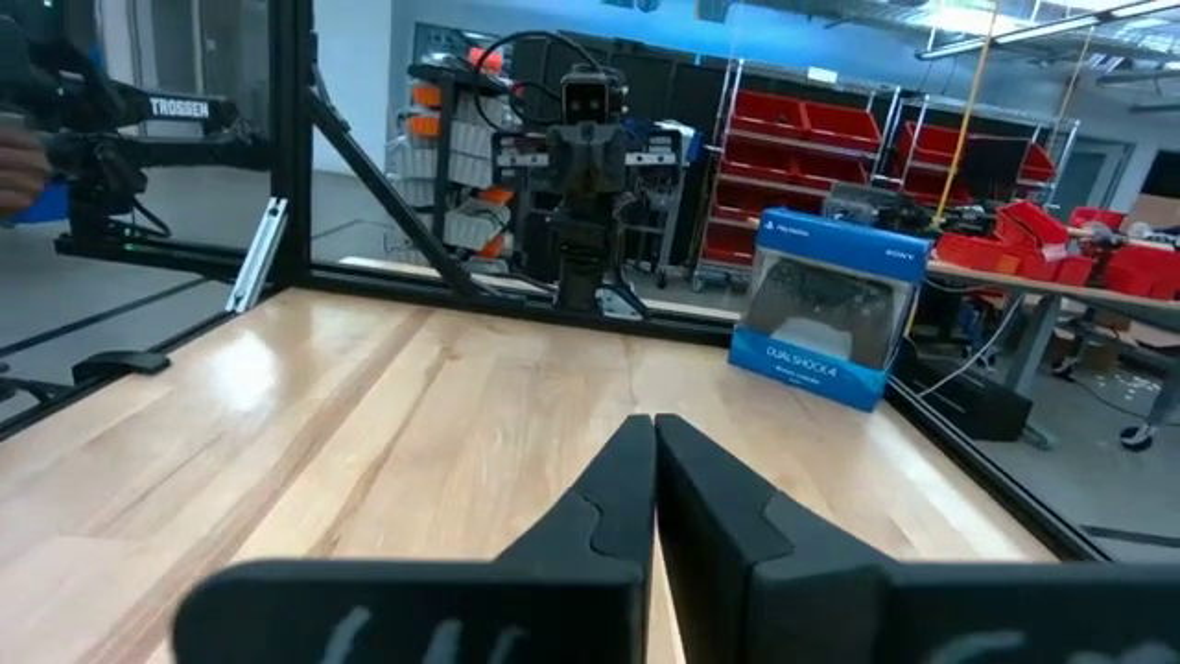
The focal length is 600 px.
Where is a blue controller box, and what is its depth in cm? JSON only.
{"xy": [837, 277], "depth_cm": 61.7}
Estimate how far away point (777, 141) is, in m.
3.85
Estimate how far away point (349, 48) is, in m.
4.55
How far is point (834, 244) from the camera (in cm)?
60.5
